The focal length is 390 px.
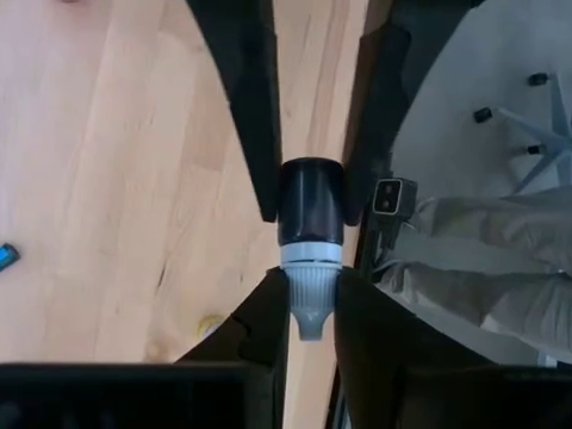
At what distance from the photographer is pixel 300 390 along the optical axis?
47.4cm

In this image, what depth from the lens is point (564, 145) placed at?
1.299m

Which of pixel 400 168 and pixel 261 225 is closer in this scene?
pixel 261 225

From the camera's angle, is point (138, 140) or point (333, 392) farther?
point (333, 392)

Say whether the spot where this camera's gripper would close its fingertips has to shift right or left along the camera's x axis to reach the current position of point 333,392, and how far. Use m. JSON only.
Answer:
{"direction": "right", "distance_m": 0.053}

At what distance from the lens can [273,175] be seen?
4.28 inches

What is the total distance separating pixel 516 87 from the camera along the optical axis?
1409 millimetres

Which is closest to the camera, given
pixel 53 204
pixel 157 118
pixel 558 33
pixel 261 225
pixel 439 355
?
pixel 439 355

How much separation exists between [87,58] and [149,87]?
6.3cm

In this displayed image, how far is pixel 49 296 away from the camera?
14.27 inches

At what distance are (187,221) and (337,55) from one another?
0.281 m

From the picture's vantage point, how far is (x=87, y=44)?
1.230 ft

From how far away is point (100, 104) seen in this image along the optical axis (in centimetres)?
38.0

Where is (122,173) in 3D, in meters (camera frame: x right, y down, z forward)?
(-0.168, -0.042, 0.389)

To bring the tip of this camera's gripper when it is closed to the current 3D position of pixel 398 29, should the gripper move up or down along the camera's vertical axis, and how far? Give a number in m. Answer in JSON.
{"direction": "up", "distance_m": 0.062}

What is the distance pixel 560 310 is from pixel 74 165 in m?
0.807

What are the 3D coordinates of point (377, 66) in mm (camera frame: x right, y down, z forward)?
(22, -35, 92)

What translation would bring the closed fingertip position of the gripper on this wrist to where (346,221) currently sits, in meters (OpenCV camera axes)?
(0.011, -0.018, 0.008)

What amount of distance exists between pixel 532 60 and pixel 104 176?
160.7 cm

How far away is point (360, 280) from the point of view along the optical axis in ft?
0.309

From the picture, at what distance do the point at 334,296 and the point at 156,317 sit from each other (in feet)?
1.151

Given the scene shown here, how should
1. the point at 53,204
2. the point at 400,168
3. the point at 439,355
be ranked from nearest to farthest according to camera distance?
the point at 439,355, the point at 53,204, the point at 400,168

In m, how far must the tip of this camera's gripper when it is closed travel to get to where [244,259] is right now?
0.340

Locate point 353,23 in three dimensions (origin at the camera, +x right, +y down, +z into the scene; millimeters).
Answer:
(86, -247, 501)

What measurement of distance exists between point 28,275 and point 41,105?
0.534 ft

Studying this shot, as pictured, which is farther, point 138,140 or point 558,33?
point 558,33

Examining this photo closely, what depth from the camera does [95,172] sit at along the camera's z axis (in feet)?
1.243
